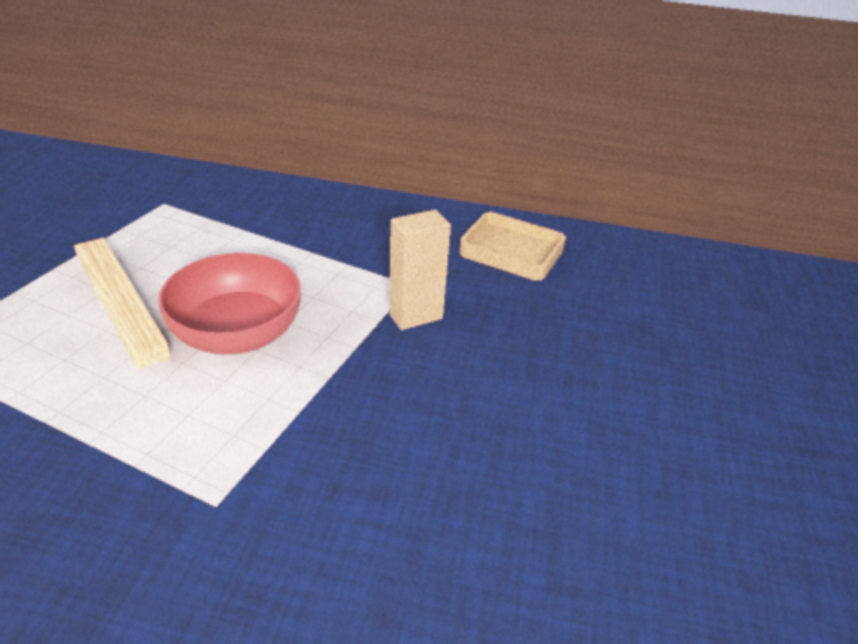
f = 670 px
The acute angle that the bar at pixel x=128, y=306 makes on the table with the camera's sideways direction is 55°.
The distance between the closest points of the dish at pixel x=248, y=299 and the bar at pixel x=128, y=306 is 8 millimetres.
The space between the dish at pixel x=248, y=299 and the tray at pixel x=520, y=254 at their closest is 190 millimetres.
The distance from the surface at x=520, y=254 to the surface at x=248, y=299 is 290 millimetres.
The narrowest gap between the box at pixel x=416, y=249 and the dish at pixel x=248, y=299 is 81 millimetres.
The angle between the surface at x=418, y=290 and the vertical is 0°.
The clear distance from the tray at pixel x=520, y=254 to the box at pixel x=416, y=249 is 93 millimetres.
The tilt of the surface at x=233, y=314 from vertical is 90°.
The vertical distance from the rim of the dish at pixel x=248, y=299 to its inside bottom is 34 millimetres.
